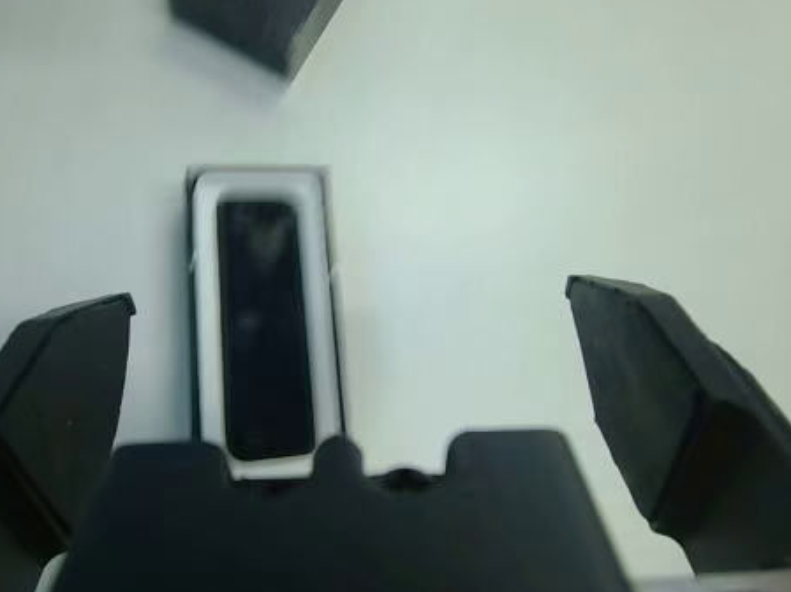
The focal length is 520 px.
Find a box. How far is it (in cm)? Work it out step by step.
Position in the image: (199, 309)
Edges: (191, 323), (335, 319)
Apparent size = √((335 − 191)² + (323 − 319)²) = 144 px
Actual size ≈ 4.7 cm
Depth = focal length × actual size ÷ apparent size = 520 × 4.7 ÷ 144 = 17.0 cm
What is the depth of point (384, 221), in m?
0.212
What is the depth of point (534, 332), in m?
0.216
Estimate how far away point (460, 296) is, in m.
0.212
